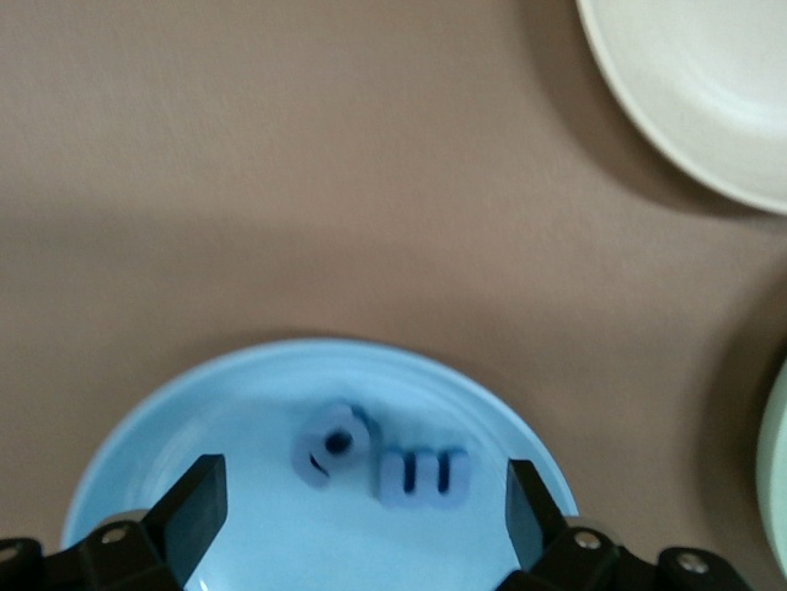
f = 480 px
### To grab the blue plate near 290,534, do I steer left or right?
Left for the blue plate near 290,534.

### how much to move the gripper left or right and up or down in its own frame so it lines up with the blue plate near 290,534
It's 3.4 centimetres left and 3.8 centimetres down in the gripper's frame.

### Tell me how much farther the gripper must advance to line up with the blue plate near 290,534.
Approx. 3.0 centimetres.

